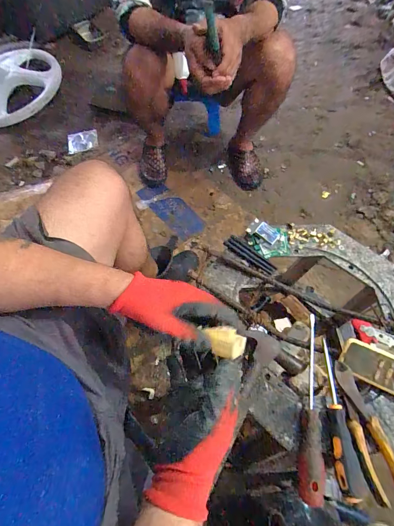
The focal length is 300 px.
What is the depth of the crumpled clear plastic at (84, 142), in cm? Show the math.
Endpoints: (67, 145), (98, 138)
Real size ~ 13.2 cm
Apparent size = sqrt((98 - 67)**2 + (145 - 138)**2) = 32 px
Depth = focal length * real size / apparent size = 300 * 13.2 / 32 = 123.8 cm
